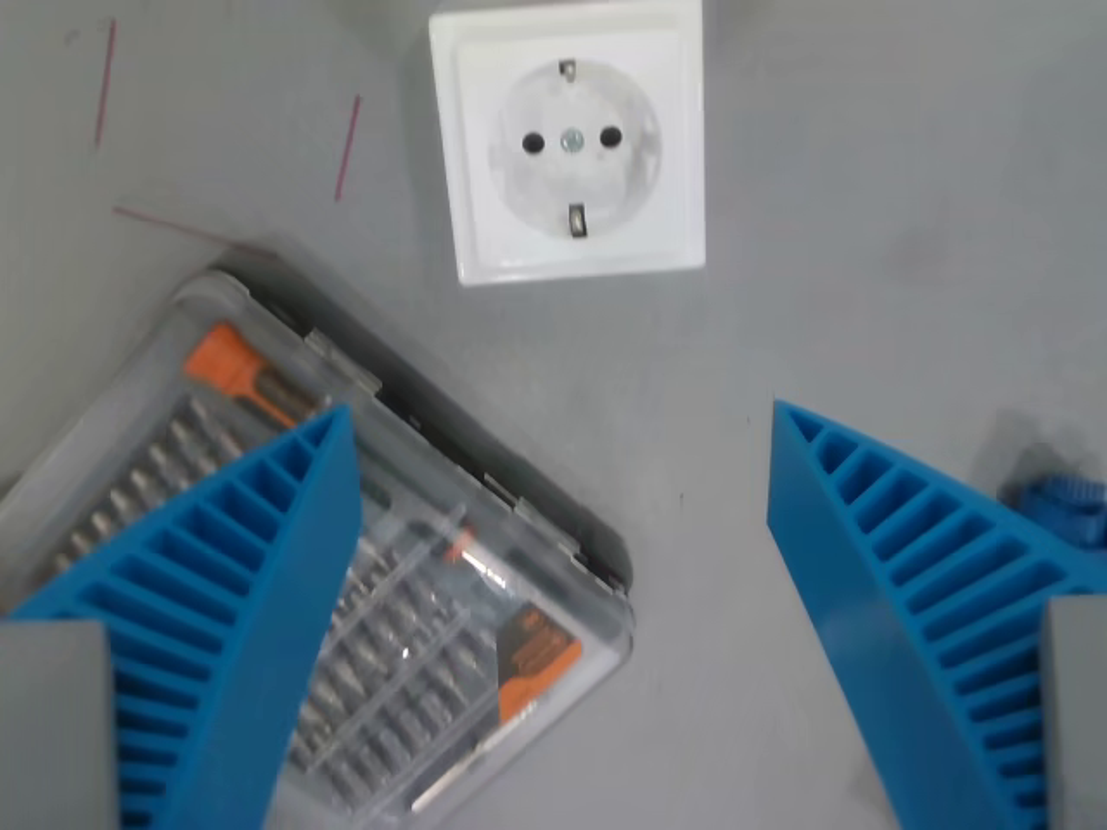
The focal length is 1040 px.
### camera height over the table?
12 inches

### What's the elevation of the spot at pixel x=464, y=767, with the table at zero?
1 inch

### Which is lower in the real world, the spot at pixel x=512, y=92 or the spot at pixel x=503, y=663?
The spot at pixel x=503, y=663

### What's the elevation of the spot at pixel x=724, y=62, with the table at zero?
0 inches

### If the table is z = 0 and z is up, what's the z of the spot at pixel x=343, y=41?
0 inches

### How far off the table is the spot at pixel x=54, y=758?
9 inches

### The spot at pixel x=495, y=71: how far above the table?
2 inches

